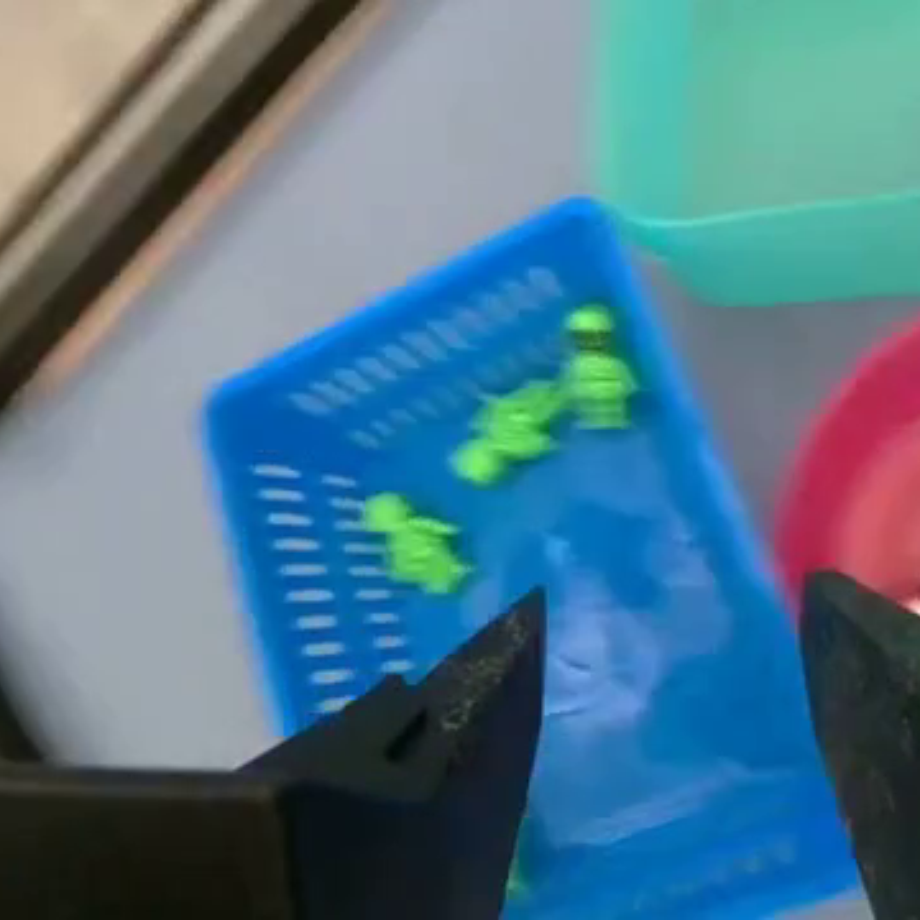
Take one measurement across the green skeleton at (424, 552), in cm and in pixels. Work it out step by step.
Physical span ≈ 3.4 cm
Edge pixels: (363, 517), (463, 575)
Span in the image = sqrt((463 - 363)^2 + (575 - 517)^2) = 116 px
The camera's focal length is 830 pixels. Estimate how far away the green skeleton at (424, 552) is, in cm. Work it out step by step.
Depth = focal length * physical span / span in the image = 830 * 3.4 / 116 = 24.3 cm
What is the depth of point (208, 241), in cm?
28.9
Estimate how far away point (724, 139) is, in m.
0.24
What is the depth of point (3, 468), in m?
0.30
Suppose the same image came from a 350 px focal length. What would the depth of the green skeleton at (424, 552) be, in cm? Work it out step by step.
Depth = focal length * physical span / span in the image = 350 * 3.4 / 116 = 10.3 cm
